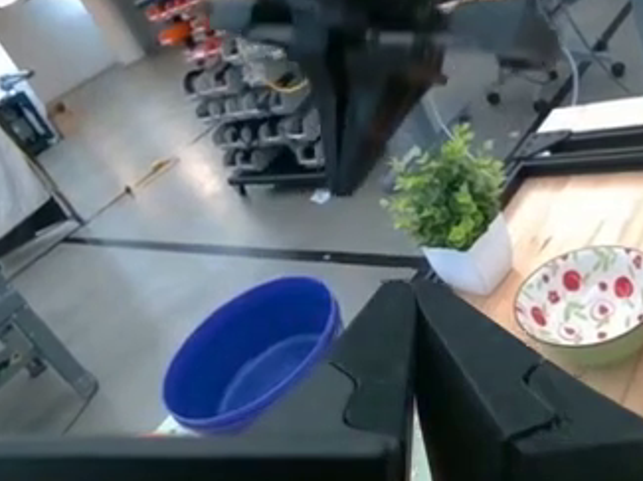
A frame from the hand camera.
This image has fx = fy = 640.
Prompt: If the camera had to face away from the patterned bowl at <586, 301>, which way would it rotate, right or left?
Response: left

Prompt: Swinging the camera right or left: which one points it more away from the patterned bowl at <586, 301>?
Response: left

